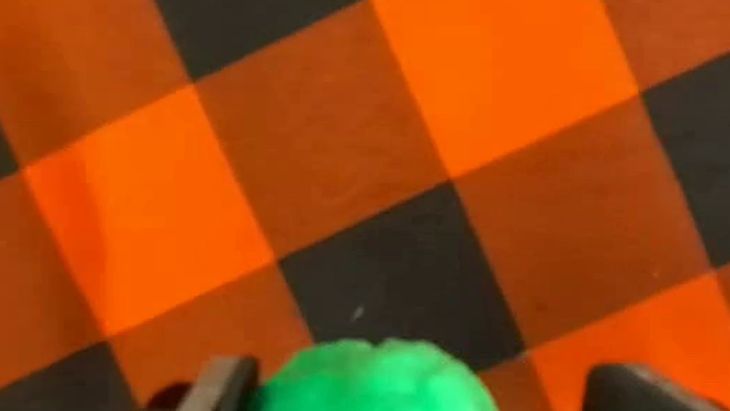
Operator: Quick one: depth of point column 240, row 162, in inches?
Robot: 8.5 in.
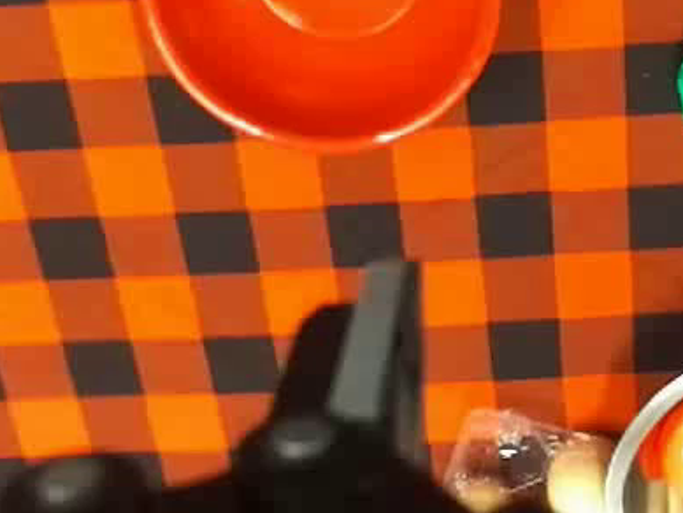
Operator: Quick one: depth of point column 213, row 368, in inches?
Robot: 30.2 in.
